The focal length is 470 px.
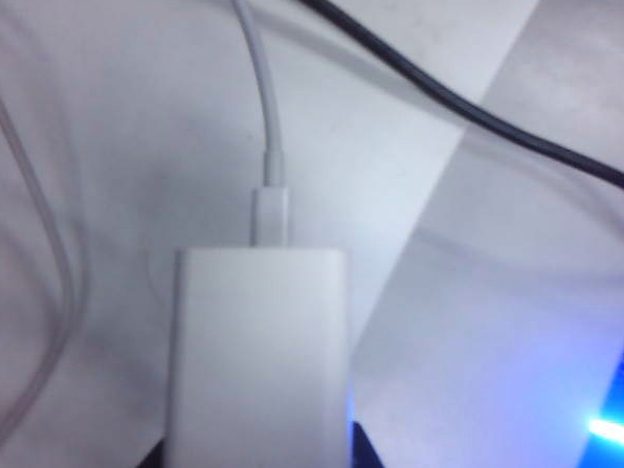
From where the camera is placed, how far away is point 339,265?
0.080 meters

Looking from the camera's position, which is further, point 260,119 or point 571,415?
point 571,415

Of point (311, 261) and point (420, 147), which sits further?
point (420, 147)

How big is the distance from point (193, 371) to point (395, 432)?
0.615 ft

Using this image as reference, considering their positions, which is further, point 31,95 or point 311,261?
point 31,95

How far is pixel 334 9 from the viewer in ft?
0.654

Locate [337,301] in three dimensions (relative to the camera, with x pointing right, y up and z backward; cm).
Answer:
(0.4, -1.1, -7.8)

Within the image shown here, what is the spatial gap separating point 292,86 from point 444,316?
0.137 metres

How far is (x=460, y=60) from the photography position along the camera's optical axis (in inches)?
8.16

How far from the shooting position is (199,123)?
19.2cm

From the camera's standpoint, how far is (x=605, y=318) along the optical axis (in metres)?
0.252

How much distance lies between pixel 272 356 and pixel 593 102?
232 millimetres

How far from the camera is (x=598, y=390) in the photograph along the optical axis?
0.813 ft

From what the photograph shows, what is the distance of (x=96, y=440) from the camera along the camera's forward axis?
6.94 inches

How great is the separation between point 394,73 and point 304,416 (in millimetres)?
164

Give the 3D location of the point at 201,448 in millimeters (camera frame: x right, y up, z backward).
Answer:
(-17, -33, -73)

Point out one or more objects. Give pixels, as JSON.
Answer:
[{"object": "Type-C charging cable", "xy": [272, 146]}]

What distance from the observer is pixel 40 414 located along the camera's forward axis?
176 mm
